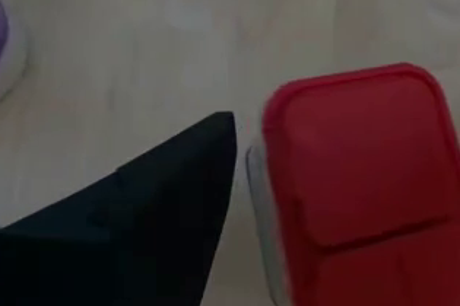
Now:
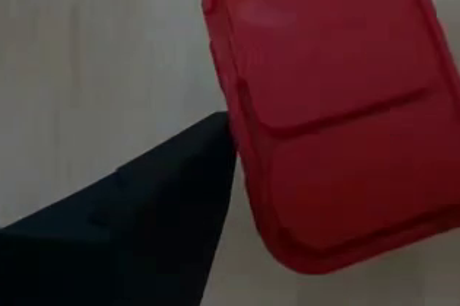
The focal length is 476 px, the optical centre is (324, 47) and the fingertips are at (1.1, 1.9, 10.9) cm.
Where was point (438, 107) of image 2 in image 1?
[458, 234]
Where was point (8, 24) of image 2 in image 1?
[49, 99]
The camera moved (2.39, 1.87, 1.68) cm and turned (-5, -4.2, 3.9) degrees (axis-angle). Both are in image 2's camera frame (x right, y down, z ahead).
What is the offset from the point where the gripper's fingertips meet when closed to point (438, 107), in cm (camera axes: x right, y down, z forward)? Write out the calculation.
In image 1: (458, 234)
Lens distortion: small
Corrected for the turn = (458, 234) rotated by (5, 4.2, -3.9) degrees = (503, 181)
Parallax in y = 181 − 107 = 74 px
Pixels from centre = 181 − 47 = 134 px
Depth = (focal length × move down − pixels from centre × move ahead) / parallax = (476 × 1.87 − 134 × 1.68) / 74 = (890.12 − 225.12) / 74 = 665 / 74 = 9.0 cm
Right of the camera = (x − centre x) × depth / focal length = (438 − 324) × 9.0 / 476 = 2.2 cm
Down from the camera = (y − centre y) × depth / focal length = (107 − 47) × 9.0 / 476 = 1.1 cm
Offset = (right, down, depth) − fingertips = (2.2, 1.1, 9.0) − (1.1, 1.9, 10.9) = (1.1, -0.8, -1.9) cm
If I closed now, would that point be between the fingertips? maybe
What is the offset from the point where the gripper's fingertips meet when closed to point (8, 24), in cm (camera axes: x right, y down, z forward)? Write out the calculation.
In image 1: (49, 99)
Lens distortion: small
Corrected for the turn = (49, 99) rotated by (5, 4.2, -3.9) degrees = (98, 73)
Parallax in x = 98 − 8 = 90 px
Pixels from centre = 98 − 324 = -226 px
Depth = (focal length × move right − pixels from centre × move ahead) / parallax = (476 × 2.39 − (-226) × 1.68) / 90 = (1137.64 − (-379.68)) / 90 = 1517.32 / 90 = 16.9 cm
Right of the camera ≈ -11.4 cm
Down from the camera ≈ -0.9 cm
Offset = (right, down, depth) − fingertips = (-11.4, -0.9, 16.9) − (1.1, 1.9, 10.9) = (-12.5, -2.8, 6.0) cm
If I closed now, would that point be between the fingertips? no
